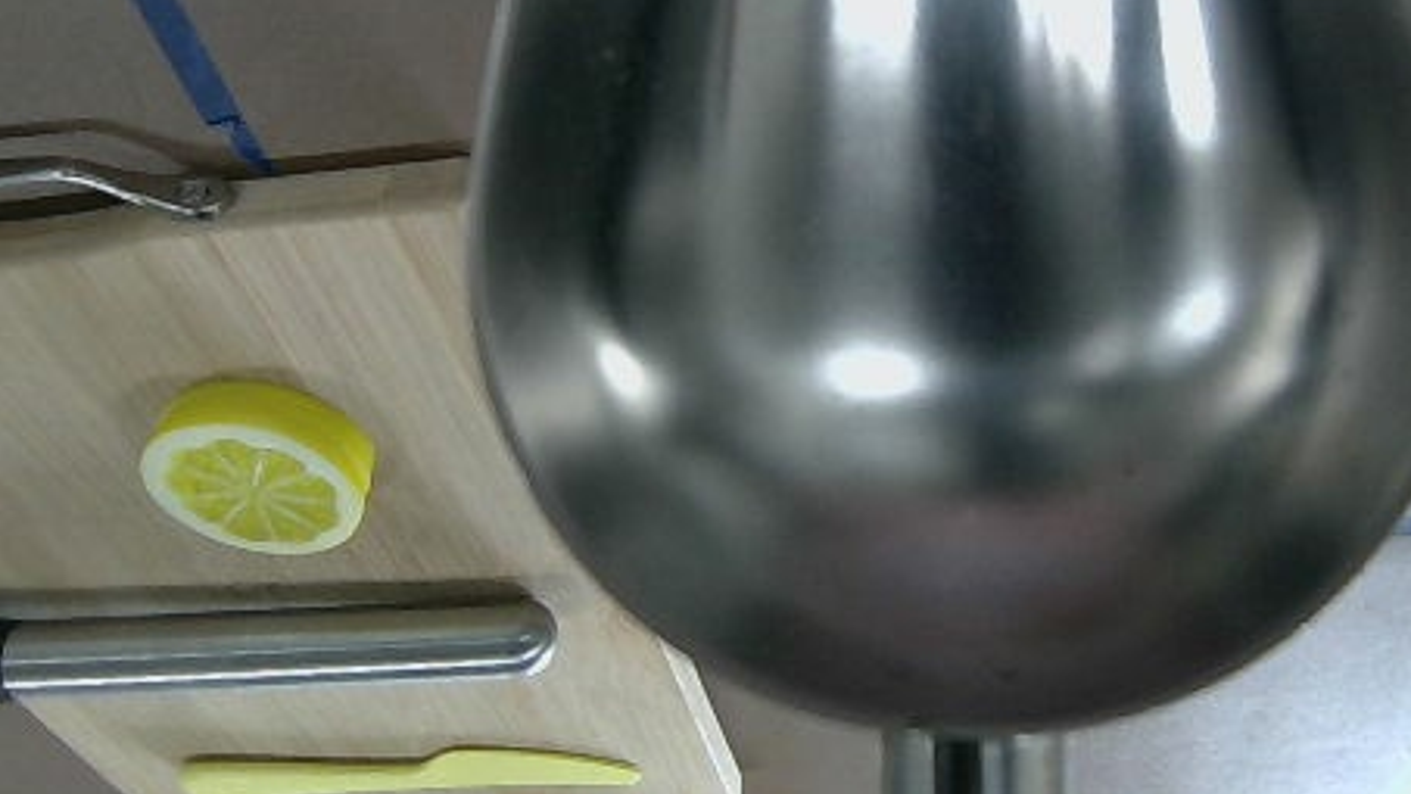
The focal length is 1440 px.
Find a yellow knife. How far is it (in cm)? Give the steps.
Pixel: (406, 776)
Endpoints: (182, 782), (630, 765)
Apparent span = sqrt((630 - 182)^2 + (782 - 765)^2) = 448 px
Physical span ≈ 17.1 cm
Distance from the camera = focal length * physical span / apparent span = 1440 * 17.1 / 448 = 55.0 cm
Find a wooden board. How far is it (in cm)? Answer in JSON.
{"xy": [38, 453], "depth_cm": 41.1}
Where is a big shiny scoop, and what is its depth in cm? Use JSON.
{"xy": [973, 141], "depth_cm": 13.4}
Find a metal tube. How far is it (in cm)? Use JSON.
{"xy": [253, 642], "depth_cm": 45.2}
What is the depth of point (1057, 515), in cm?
12.2
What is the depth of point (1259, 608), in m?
0.14
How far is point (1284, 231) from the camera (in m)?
0.14
